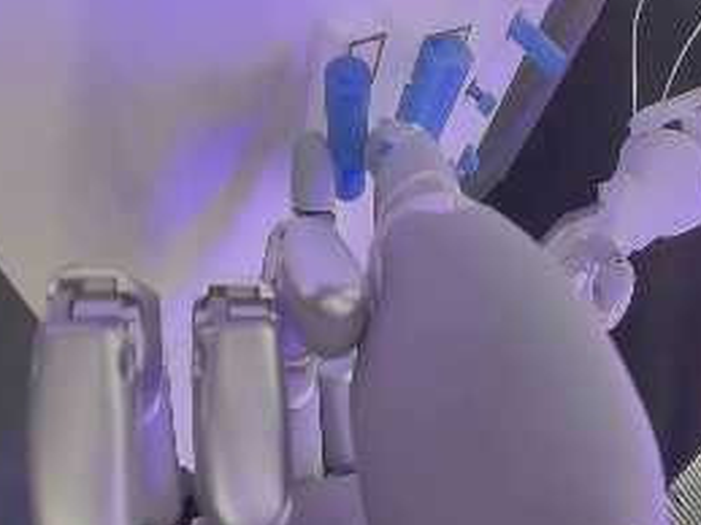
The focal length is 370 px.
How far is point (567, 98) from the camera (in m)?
0.720
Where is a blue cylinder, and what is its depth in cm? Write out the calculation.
Location: (445, 60)
Edges: (413, 73), (458, 91)
Size in pixels = √((458 - 413)² + (91 - 73)²) = 48 px
Actual size ≈ 2.1 cm
Depth = focal length × actual size / size in pixels = 370 × 2.1 / 48 = 16.2 cm
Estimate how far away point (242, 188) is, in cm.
14.0
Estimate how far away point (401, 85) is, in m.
0.180
